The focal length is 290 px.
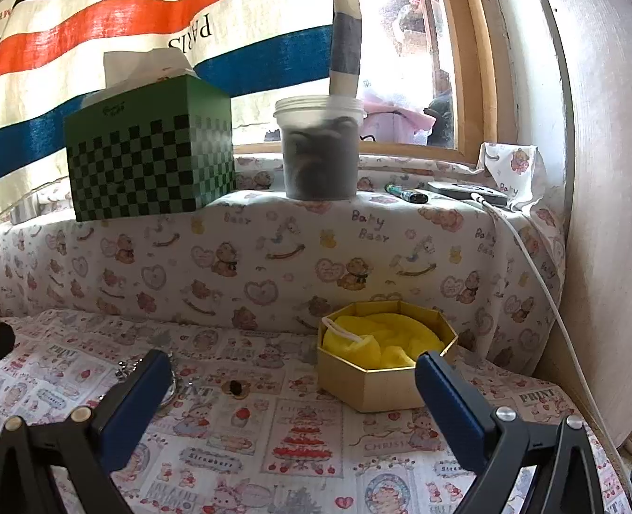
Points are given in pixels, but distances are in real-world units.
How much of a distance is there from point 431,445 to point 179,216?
29.9cm

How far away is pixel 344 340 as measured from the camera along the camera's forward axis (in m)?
0.212

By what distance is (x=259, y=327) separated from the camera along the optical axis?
0.306 meters

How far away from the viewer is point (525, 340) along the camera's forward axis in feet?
0.951

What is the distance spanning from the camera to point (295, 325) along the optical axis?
0.303 metres

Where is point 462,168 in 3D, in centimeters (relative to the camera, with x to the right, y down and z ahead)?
(20.3, -12.3, 34.9)

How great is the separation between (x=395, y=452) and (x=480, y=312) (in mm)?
191

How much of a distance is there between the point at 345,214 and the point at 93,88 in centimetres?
35.5

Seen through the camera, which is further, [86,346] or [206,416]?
[86,346]

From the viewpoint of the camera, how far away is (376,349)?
203mm

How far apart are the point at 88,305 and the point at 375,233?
0.387 metres

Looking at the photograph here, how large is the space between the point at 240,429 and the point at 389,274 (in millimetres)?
193

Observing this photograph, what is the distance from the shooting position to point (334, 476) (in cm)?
14.2

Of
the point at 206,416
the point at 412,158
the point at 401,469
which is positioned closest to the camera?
the point at 401,469

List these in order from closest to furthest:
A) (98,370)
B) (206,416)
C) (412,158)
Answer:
1. (206,416)
2. (98,370)
3. (412,158)

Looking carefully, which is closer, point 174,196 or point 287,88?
point 174,196

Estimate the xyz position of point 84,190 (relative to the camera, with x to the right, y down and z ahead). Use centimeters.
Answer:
(-25.1, -7.6, 23.4)

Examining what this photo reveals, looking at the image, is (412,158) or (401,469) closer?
(401,469)

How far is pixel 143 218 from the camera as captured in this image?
0.876ft

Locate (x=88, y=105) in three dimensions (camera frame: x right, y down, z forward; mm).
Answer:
(-244, -173, 209)

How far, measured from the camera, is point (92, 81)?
23.1 cm

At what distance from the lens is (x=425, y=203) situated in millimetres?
270

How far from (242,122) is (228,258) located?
182 mm
